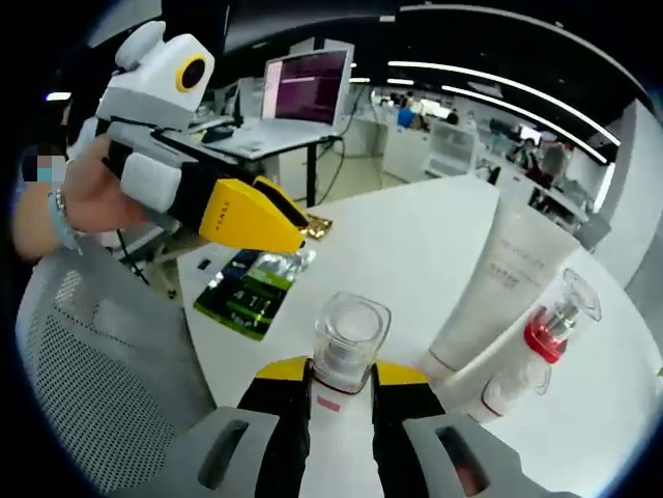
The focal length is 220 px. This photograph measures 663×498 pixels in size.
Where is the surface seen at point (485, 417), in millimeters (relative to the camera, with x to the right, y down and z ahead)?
(100, 113, 101)

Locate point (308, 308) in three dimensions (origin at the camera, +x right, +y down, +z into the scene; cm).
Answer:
(-4.4, 5.8, 25.4)

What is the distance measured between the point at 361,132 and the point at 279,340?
3.488 meters

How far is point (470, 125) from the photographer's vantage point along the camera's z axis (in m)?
3.459

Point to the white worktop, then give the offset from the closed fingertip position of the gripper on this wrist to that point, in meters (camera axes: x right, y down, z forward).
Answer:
(414, 255), offset (0.105, -0.061, 0.225)

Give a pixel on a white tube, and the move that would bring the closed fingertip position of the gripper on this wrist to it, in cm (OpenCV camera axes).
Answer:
(496, 291), offset (8.8, -3.5, -1.0)

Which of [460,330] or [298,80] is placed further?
[298,80]

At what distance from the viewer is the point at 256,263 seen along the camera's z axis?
30.4 centimetres

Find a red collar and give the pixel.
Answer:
(549, 324)

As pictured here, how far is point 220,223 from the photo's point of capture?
80 mm

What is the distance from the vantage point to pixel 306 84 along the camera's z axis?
0.454 metres

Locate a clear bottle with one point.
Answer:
[349, 341]

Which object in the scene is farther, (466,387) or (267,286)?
(267,286)

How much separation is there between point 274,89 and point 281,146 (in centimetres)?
34.5

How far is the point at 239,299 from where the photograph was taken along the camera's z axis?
25.3cm

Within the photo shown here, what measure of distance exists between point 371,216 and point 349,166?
280.4 centimetres

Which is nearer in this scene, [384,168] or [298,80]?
[298,80]

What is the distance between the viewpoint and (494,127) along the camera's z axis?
3110 millimetres

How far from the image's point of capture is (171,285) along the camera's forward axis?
1.123 m

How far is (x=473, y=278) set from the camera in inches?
5.24

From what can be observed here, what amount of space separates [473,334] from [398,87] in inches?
209.79
